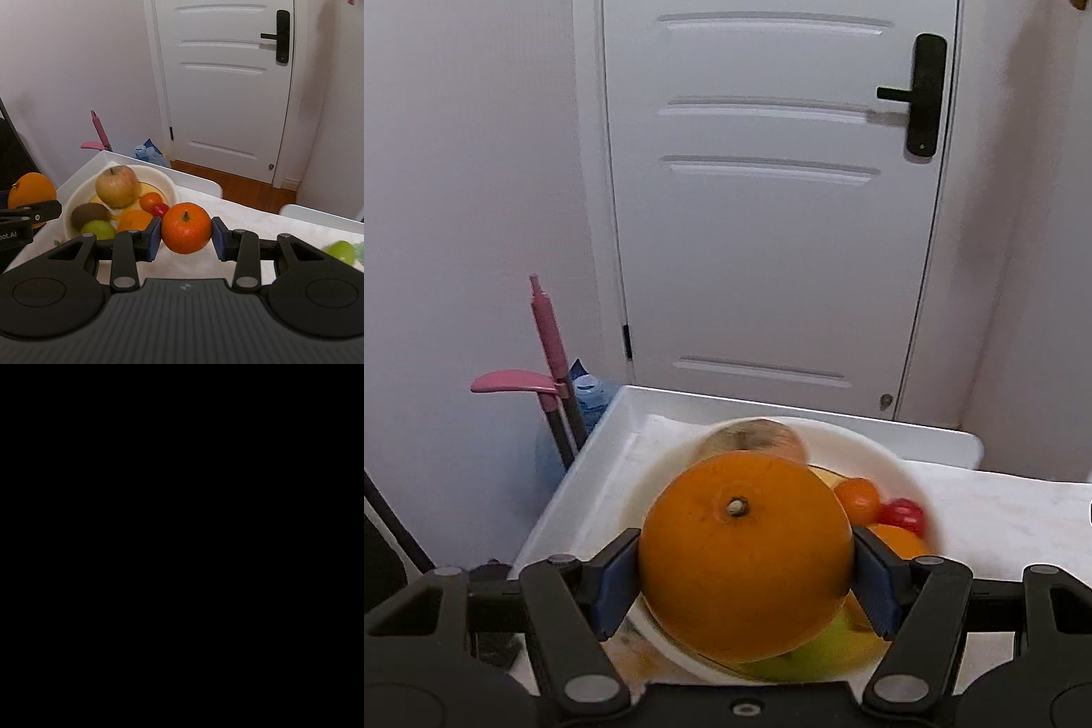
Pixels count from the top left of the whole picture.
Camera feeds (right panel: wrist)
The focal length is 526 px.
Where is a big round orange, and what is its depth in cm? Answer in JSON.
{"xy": [746, 562], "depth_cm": 11.9}
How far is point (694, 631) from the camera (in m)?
0.123
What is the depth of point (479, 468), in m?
0.908
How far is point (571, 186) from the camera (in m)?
1.069
